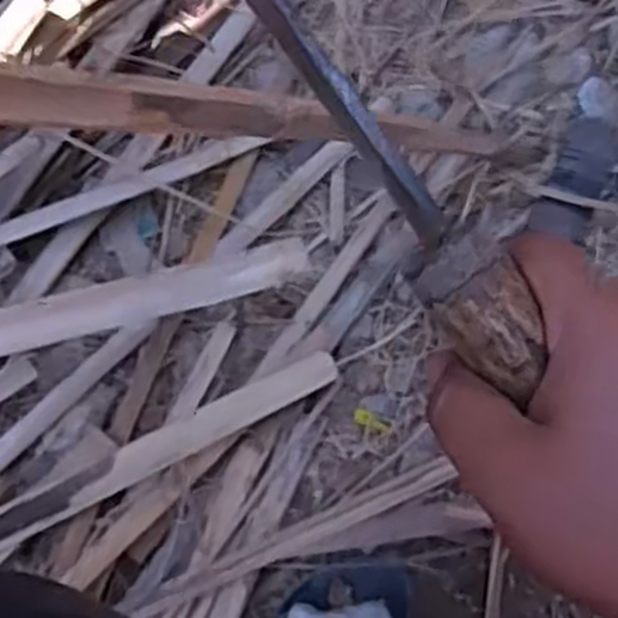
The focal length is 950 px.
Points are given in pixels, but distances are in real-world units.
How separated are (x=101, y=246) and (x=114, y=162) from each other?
0.071 meters

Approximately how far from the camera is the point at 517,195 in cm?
77.0

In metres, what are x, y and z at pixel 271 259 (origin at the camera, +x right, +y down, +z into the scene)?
(-0.023, -0.035, 0.651)

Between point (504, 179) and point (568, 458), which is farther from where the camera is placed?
point (504, 179)

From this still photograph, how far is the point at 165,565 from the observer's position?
2.427 ft

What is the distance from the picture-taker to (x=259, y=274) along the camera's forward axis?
2.144ft

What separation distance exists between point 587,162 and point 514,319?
1.777ft

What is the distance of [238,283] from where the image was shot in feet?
2.161

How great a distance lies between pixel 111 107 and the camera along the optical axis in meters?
0.309

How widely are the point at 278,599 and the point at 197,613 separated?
0.193 feet

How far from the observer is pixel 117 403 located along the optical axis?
0.788 meters

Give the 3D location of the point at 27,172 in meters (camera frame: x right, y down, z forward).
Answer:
(-0.205, -0.105, 0.747)

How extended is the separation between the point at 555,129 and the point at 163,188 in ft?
1.092

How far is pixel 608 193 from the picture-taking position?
77.6 centimetres

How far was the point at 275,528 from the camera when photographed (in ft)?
2.450

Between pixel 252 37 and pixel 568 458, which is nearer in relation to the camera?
pixel 568 458

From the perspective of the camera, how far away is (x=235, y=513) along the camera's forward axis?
750 mm

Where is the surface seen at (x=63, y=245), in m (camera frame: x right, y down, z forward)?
(-0.193, -0.054, 0.807)

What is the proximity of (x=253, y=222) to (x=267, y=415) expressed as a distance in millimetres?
162

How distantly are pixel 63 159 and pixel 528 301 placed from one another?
23.72 inches
